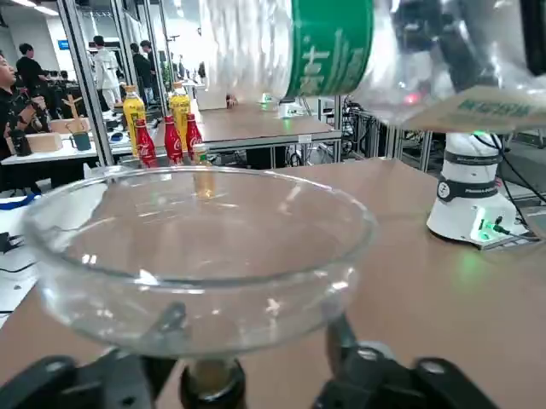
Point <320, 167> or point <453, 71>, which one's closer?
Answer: It looks like point <453, 71> is nearer.
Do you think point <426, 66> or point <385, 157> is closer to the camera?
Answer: point <426, 66>
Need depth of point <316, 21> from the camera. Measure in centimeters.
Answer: 16.7cm or so.
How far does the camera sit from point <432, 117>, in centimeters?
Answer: The camera is 19.4cm from point <432, 117>.
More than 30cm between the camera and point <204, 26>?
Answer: no
